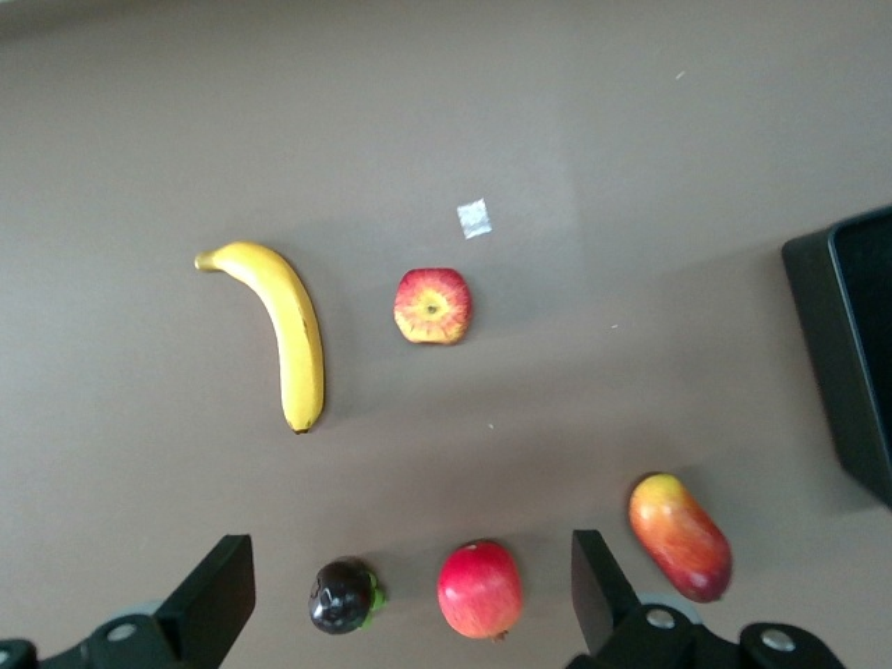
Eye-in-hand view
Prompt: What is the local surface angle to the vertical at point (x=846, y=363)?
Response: about 7°

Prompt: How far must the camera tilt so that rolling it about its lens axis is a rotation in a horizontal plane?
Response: about 7°

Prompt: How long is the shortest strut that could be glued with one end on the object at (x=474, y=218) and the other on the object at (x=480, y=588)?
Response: about 11 inches

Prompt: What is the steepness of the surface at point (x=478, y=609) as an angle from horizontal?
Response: about 6°

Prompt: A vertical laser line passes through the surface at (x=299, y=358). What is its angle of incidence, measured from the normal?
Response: about 14°

